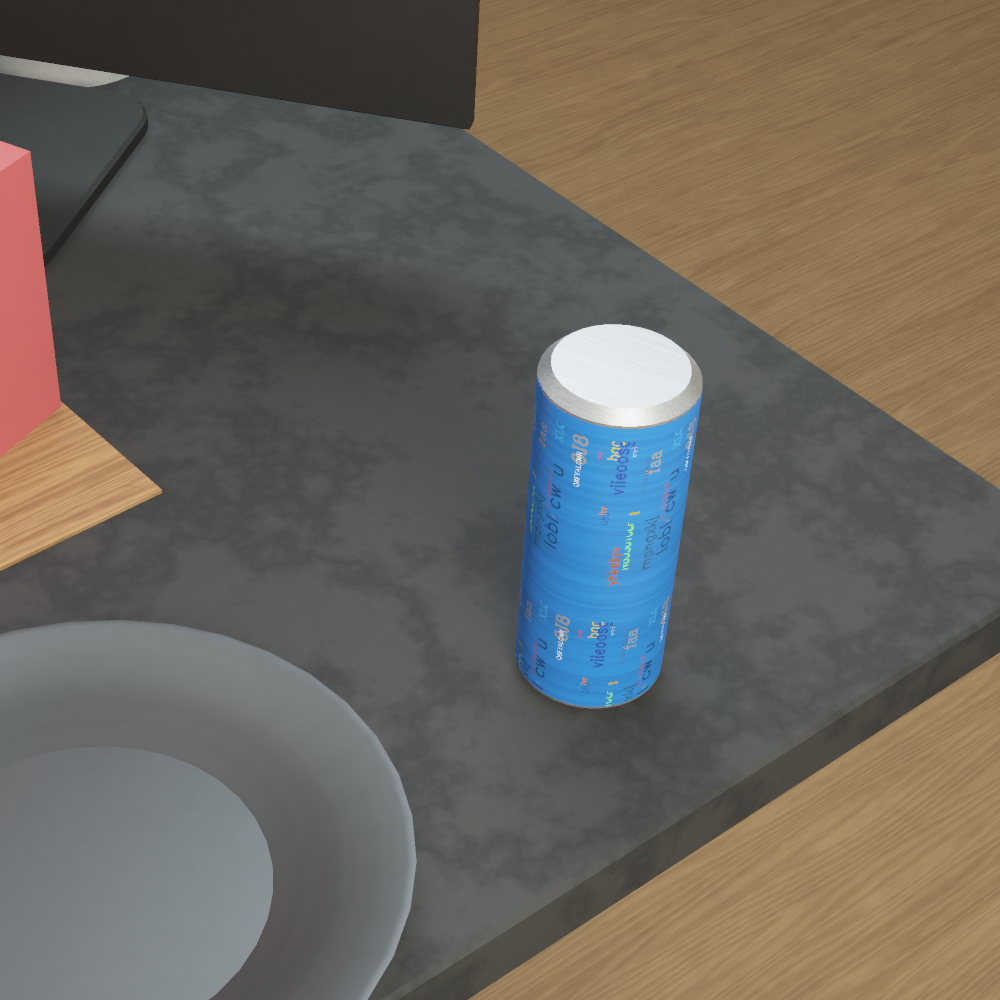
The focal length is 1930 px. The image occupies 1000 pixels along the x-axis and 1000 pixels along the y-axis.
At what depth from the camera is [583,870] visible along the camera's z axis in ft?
2.062

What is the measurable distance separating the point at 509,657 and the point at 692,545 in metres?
0.097

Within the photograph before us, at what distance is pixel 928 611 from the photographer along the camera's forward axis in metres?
0.731

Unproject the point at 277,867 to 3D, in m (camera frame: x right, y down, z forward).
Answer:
(-0.071, 0.117, 0.617)

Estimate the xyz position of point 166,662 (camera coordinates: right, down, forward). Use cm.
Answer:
(-11.5, 5.6, 66.9)

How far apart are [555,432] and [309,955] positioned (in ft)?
0.584

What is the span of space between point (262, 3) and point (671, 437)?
0.338 meters

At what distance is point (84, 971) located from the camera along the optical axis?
584 mm

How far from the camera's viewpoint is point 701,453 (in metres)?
0.798

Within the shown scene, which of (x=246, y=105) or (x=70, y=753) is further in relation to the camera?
(x=246, y=105)

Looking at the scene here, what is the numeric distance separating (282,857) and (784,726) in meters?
0.185

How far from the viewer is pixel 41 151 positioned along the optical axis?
0.934 m

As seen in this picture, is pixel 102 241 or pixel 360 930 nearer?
pixel 360 930

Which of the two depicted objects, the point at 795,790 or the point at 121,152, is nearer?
the point at 121,152

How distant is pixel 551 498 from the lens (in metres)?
0.627

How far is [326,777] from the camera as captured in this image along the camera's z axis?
0.635 metres

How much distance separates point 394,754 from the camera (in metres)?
0.663

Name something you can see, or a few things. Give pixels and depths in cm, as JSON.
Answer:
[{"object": "can", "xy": [605, 512], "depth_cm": 62.0}]
